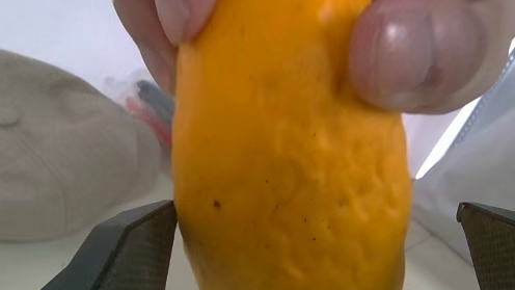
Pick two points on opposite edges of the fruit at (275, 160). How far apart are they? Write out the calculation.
Physical size ~ 4.8 cm
Edge pixels: (172, 160), (406, 160)
Size in pixels = 406 - 172 = 234 px
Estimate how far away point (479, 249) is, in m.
0.092
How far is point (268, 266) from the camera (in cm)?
7.9
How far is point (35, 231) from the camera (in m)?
0.313
